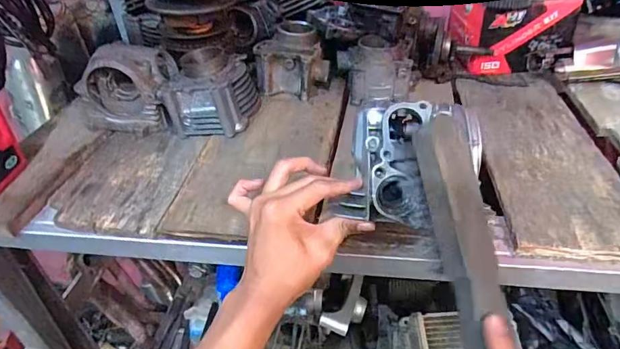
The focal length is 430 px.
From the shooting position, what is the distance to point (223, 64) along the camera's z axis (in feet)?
1.978

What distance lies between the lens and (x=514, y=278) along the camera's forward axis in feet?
1.462

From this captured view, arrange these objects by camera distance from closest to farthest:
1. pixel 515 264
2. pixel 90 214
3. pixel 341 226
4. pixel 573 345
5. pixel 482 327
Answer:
pixel 482 327, pixel 341 226, pixel 515 264, pixel 90 214, pixel 573 345

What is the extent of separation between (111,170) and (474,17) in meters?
0.617

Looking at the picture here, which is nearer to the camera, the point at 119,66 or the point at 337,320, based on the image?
the point at 119,66

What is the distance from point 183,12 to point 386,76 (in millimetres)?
319

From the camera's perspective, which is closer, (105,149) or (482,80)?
(105,149)

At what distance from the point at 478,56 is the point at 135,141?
0.563 metres

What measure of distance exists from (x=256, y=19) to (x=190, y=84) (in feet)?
0.761

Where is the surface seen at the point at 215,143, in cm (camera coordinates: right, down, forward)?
(-12.9, -4.2, 58.9)

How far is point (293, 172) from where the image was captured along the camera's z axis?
1.321 ft

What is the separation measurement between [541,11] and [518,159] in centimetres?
30.7

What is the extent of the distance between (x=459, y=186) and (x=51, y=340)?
0.687 meters

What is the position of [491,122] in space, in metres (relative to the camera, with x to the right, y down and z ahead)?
(0.265, -0.075, 0.632)

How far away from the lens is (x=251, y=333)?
1.122 ft

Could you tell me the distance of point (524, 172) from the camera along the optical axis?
528mm

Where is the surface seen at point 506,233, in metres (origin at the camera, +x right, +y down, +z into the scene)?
(0.209, 0.063, 0.460)

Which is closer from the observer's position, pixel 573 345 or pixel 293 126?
pixel 293 126

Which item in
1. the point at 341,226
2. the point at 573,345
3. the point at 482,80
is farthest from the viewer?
the point at 573,345

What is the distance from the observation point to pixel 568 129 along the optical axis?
59.8cm

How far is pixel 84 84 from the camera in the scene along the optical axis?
59.4cm

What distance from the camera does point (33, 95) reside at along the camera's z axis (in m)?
0.804

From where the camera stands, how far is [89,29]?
0.877 metres
